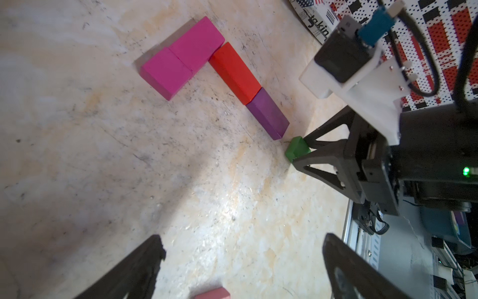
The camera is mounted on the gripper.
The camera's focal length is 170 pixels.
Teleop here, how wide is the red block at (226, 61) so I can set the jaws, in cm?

3.1

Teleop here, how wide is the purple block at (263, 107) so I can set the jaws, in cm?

3.1

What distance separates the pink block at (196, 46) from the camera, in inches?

6.3

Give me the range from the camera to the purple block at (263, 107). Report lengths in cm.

20.1

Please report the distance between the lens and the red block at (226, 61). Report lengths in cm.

18.0

